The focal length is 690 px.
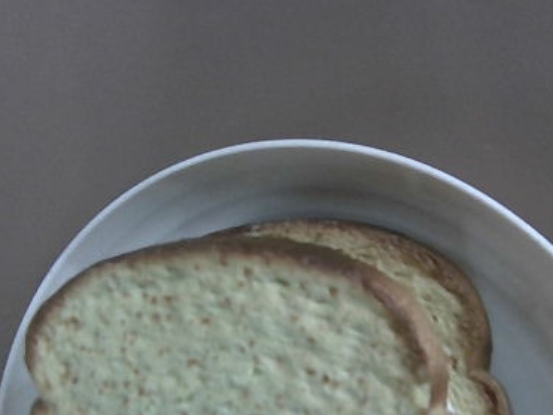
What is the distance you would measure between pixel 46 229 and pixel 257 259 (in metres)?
0.12

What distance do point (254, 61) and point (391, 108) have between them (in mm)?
48

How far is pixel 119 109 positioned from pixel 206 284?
103 millimetres

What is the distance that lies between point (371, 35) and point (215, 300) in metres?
0.09

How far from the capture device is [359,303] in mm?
151

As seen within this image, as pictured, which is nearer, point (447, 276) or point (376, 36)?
point (447, 276)

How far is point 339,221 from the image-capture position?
18.9 centimetres

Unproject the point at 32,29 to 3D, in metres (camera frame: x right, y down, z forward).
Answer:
(-0.088, -0.064, 0.258)

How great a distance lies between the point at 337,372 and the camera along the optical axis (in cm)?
15.2

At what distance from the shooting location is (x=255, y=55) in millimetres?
219

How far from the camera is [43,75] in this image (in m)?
0.26

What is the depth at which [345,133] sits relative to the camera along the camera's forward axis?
8.09 inches

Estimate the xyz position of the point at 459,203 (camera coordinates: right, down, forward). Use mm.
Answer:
(46, -1, 169)

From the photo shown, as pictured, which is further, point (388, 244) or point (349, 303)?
point (388, 244)

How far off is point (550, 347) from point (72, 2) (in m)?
0.20

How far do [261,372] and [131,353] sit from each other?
33 millimetres

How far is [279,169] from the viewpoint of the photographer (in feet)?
0.63

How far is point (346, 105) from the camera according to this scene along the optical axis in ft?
0.67

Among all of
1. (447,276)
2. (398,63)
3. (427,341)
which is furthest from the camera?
(398,63)

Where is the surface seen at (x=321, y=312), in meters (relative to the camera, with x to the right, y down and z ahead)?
(0.010, 0.023, 0.153)

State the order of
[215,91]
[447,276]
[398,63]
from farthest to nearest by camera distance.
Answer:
[215,91] > [398,63] > [447,276]

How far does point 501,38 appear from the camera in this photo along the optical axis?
187mm

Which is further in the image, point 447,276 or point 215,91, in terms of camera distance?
point 215,91
